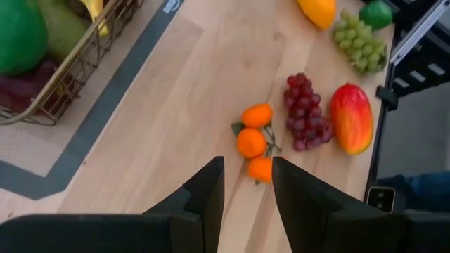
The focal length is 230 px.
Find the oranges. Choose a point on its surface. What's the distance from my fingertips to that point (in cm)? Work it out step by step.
Where the fingertips would meet: pixel (247, 168), depth ~ 11.0 cm
Oranges: pixel (253, 143), depth ~ 30.9 cm
Forward = object depth - fingertip depth = 30.9 - 11.0 = 19.9 cm
Right of the fingertips ~ 2.6 cm
Down from the fingertips ~ 0.1 cm
Distance = sqrt(forward**2 + right**2 + down**2) = sqrt(19.9**2 + 2.6**2 + 0.1**2) = 20.1 cm
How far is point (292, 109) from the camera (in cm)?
36.5
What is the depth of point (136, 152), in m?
0.295
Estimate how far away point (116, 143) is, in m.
0.290
